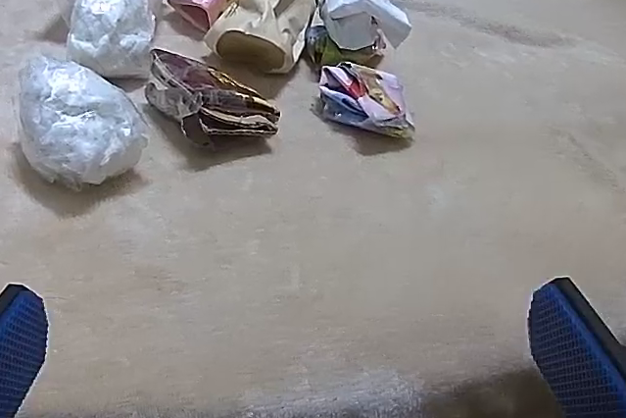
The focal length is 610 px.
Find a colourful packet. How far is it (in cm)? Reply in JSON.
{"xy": [367, 100], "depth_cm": 33.1}
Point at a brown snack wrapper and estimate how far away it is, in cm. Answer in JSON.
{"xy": [213, 110], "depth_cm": 27.9}
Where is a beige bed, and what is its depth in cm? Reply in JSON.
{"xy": [289, 255], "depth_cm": 25.2}
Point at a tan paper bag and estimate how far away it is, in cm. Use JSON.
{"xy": [274, 20], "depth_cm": 34.7}
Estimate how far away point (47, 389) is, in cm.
17.6
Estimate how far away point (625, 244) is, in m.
0.318
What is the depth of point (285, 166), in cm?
29.9
